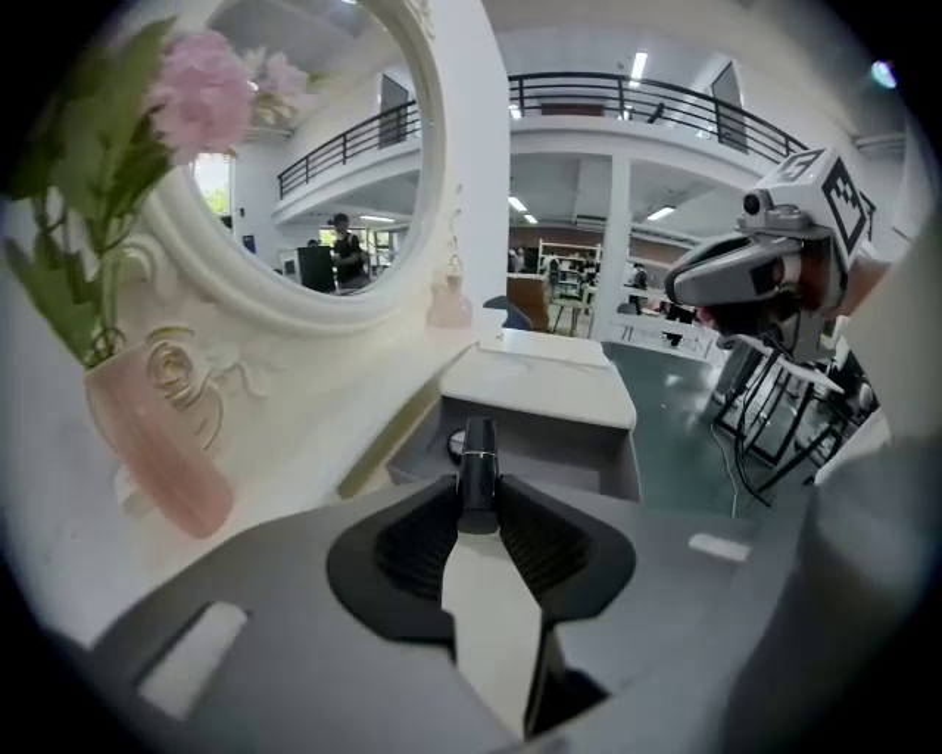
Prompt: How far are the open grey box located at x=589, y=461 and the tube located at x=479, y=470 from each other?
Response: I'd say 8.5 in.

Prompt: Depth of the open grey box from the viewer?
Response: Roughly 10.0 in.

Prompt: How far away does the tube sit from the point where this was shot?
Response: Roughly 4.1 in from the viewpoint.

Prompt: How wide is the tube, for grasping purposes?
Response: roughly 0.8 in

